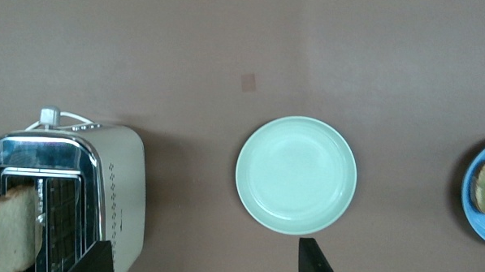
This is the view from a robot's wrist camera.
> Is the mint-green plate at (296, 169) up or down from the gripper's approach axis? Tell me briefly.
Move down.
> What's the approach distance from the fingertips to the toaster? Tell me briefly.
Approx. 21.4 cm.
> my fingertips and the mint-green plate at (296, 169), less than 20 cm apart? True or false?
False
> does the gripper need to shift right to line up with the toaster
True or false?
False
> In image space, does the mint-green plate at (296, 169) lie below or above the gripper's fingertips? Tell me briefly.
The mint-green plate at (296, 169) appears above the gripper's fingertips in the picture.
